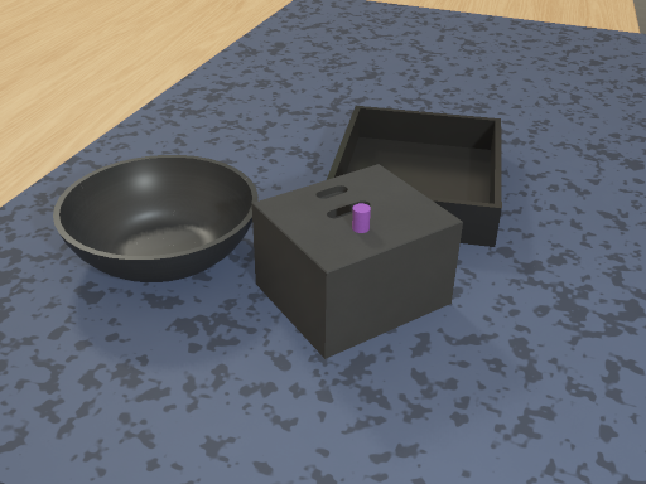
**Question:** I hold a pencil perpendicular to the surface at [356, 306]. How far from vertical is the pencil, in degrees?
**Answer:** 90°.

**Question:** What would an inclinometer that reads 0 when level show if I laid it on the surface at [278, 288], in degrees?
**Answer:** 90°.

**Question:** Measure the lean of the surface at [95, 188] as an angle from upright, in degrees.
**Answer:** 21°.

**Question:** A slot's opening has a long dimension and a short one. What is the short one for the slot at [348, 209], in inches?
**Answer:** 0.3 inches.

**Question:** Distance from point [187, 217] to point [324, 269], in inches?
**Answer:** 5.3 inches.

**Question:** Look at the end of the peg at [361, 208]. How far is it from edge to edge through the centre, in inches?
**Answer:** 0.3 inches.

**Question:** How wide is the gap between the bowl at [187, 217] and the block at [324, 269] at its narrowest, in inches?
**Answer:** 0.2 inches.

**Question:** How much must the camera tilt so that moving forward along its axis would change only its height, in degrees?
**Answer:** 56°.

